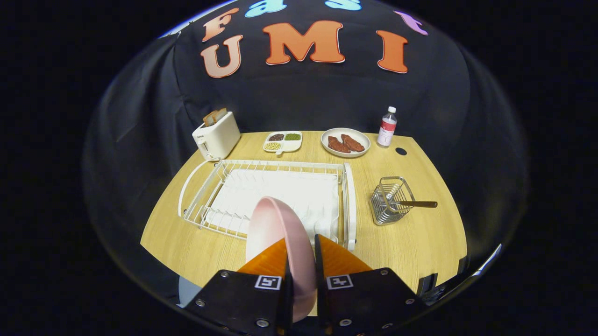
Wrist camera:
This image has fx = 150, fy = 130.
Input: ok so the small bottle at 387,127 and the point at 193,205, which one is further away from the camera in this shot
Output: the small bottle at 387,127
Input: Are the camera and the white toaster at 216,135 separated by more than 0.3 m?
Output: yes
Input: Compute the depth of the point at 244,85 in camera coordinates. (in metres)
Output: approx. 0.584 m
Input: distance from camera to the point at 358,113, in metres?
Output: approx. 0.626 m
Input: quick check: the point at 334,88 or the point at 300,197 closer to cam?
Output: the point at 300,197
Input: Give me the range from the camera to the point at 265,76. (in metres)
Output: approx. 0.538 m
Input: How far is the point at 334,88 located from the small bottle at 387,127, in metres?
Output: approx. 0.293 m
